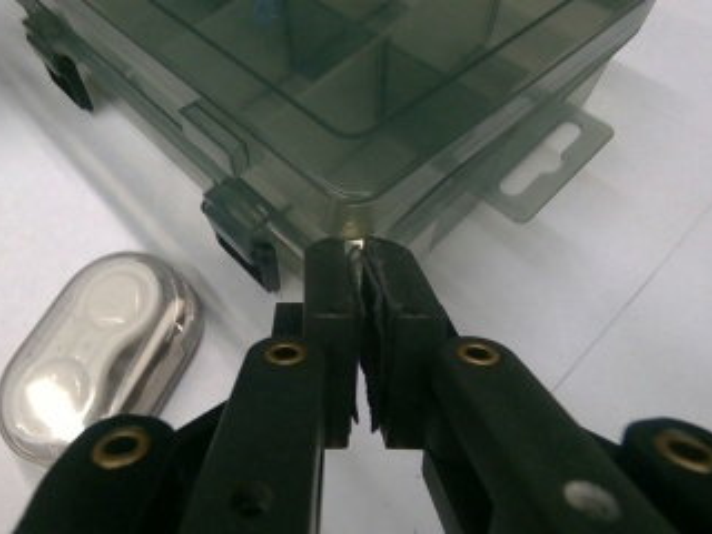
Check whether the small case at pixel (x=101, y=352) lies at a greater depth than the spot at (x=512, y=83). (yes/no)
yes
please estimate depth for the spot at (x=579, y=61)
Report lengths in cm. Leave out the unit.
12.4
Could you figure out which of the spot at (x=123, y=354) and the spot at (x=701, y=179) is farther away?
spot at (x=701, y=179)
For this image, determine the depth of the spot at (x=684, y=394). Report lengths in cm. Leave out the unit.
13.8
